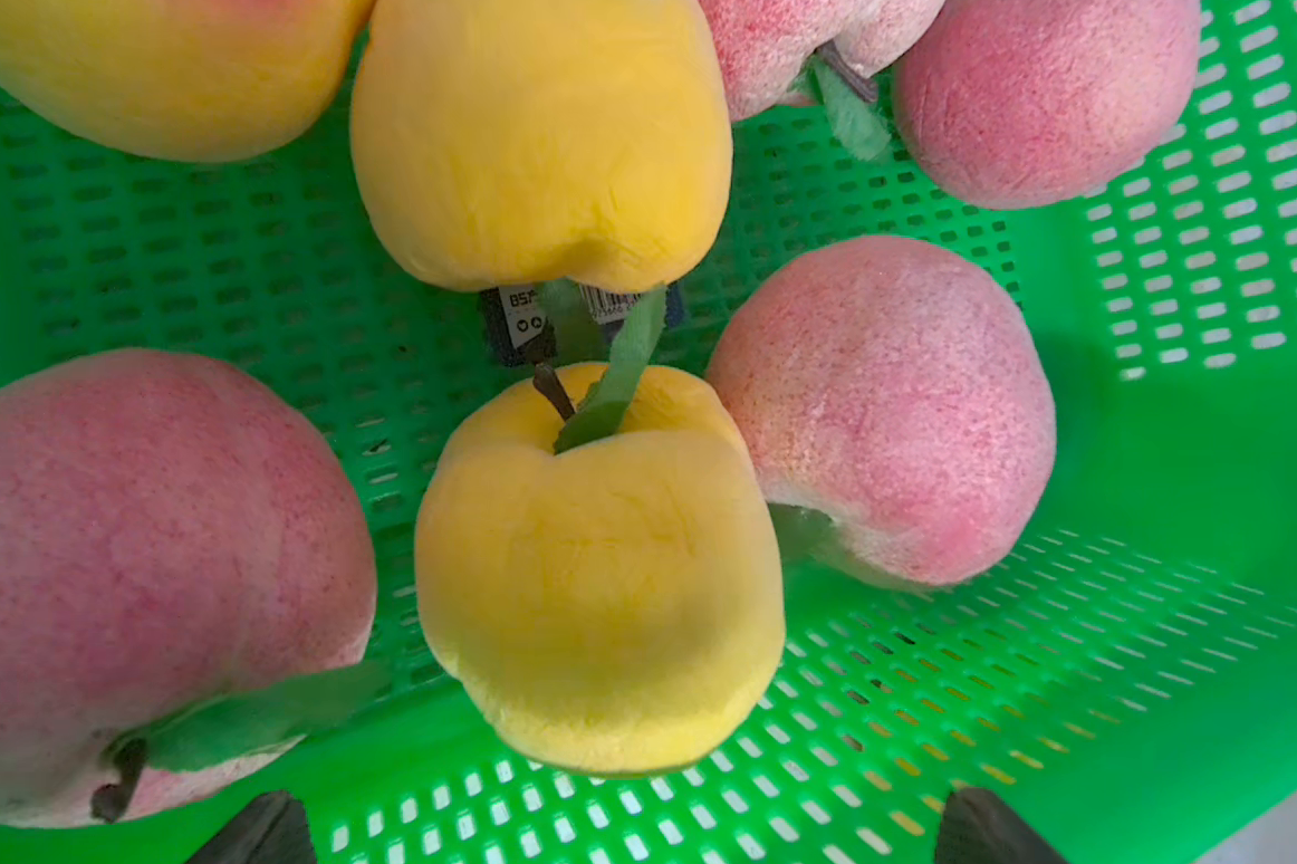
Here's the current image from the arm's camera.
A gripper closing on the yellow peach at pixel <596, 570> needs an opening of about 62 millimetres.
